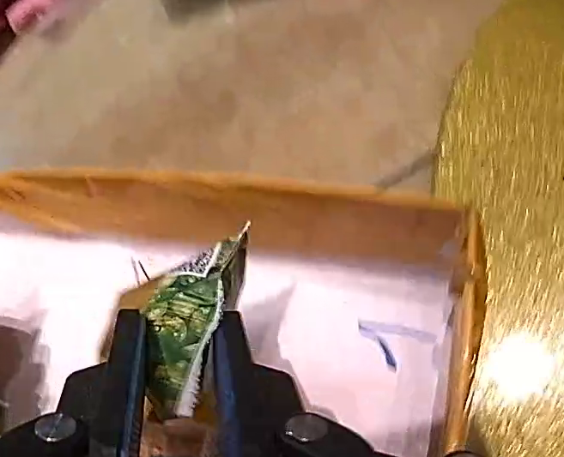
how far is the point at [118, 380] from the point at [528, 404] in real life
approximately 0.120 m
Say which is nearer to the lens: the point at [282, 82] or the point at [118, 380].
the point at [118, 380]
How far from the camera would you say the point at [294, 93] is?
approximately 0.262 m
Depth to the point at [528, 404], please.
approximately 0.142 m
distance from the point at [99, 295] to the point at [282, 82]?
approximately 0.145 m
